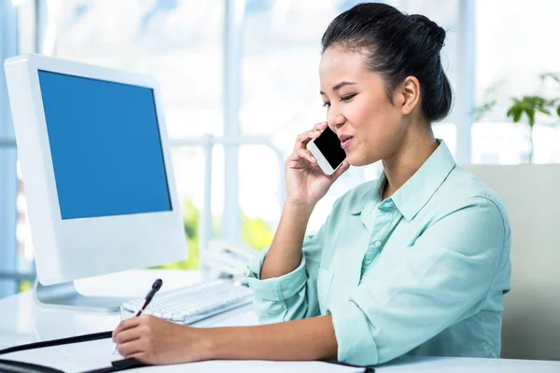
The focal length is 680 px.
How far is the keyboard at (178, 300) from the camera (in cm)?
132.5
